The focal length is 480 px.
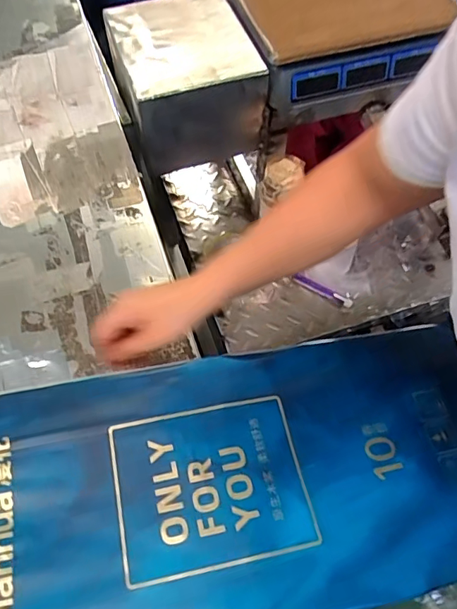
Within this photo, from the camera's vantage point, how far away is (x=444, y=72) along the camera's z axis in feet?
1.013

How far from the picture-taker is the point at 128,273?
610 mm

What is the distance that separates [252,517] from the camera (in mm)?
368

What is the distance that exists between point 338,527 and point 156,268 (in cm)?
37.0

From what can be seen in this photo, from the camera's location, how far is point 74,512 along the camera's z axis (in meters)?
0.361

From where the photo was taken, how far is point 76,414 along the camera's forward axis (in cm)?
39.9

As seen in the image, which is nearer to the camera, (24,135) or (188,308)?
(188,308)

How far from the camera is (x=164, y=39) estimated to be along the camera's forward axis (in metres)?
0.742

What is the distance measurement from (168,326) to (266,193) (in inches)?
16.76

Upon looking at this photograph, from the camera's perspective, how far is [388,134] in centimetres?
38.7

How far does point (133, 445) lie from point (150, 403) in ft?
0.124

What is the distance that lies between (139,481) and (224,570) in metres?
0.092

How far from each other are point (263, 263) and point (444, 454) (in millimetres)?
237

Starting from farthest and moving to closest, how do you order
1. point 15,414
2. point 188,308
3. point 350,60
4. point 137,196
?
point 350,60
point 137,196
point 188,308
point 15,414

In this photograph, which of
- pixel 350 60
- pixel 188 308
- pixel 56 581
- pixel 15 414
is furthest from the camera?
pixel 350 60

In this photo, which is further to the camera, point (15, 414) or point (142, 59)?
point (142, 59)

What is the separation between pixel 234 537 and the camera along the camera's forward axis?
360 mm

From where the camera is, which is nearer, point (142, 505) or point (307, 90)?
point (142, 505)

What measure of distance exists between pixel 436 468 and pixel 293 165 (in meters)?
0.531

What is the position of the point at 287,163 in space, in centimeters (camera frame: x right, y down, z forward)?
(9.5, -23.0, 80.0)

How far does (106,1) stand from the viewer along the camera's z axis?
142.9cm

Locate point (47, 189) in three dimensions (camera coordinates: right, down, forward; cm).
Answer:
(-25.6, -16.1, 67.2)

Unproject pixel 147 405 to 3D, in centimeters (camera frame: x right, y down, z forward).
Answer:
(-7.1, 8.7, 40.9)
